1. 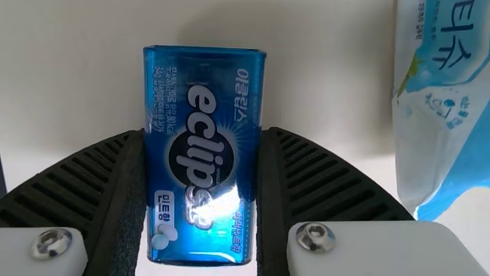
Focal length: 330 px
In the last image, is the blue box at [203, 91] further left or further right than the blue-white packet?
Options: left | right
left
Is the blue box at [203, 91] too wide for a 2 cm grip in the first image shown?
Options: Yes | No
Yes
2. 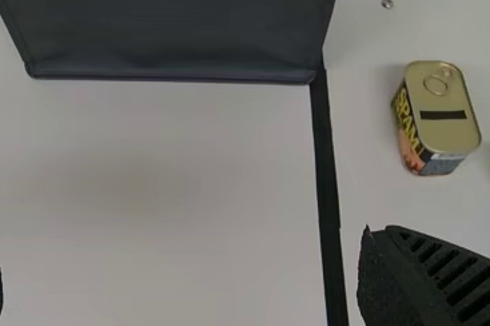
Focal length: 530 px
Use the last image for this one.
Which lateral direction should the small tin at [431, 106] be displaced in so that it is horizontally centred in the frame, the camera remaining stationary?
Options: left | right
left
